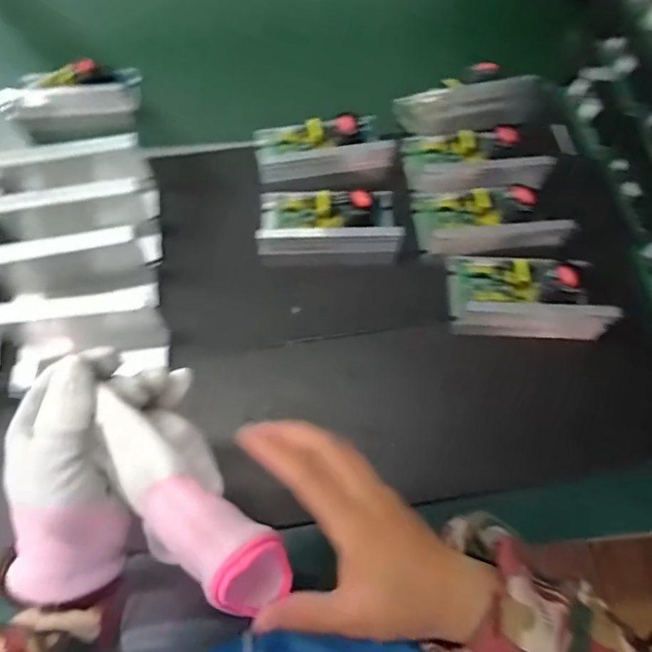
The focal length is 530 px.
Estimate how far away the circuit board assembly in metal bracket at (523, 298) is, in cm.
48.0
